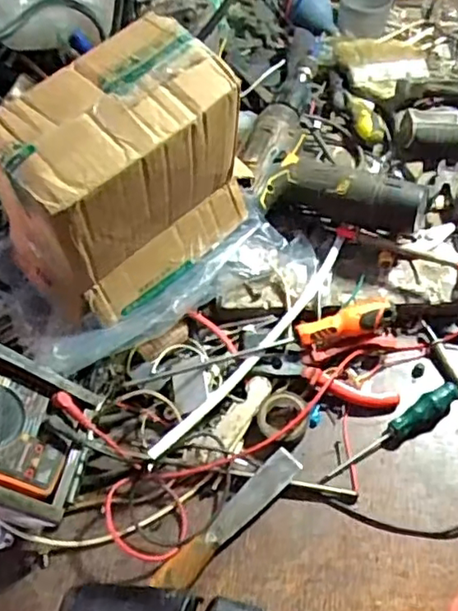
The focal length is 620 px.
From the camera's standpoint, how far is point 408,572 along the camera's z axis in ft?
1.533

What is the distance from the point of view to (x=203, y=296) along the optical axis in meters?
0.582

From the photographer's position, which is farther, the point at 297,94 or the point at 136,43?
the point at 297,94

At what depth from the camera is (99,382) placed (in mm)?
574

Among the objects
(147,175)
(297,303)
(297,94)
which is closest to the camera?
(147,175)

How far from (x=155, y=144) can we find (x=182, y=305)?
184mm

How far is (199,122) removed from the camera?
441 millimetres

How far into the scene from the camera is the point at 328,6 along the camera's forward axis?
2.963 feet

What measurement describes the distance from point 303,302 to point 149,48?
251mm

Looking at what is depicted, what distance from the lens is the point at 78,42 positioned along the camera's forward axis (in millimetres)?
680

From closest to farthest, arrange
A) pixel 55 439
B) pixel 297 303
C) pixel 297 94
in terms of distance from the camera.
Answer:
pixel 55 439
pixel 297 303
pixel 297 94

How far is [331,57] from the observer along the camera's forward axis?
31.38 inches

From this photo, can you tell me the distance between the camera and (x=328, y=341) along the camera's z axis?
1.813 ft

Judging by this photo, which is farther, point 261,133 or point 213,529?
point 261,133

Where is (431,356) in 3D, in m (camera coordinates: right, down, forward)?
(0.188, 0.047, 0.574)

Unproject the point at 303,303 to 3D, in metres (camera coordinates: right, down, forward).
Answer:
(0.068, -0.002, 0.572)

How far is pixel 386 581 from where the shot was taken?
18.29 inches

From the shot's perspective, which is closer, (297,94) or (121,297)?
(121,297)

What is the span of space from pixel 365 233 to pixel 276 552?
30.6cm

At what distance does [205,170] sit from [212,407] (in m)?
0.195

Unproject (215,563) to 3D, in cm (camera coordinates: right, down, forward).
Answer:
(-1.0, 19.9, 47.9)

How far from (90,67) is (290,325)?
0.888ft

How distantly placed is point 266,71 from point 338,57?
0.302 feet
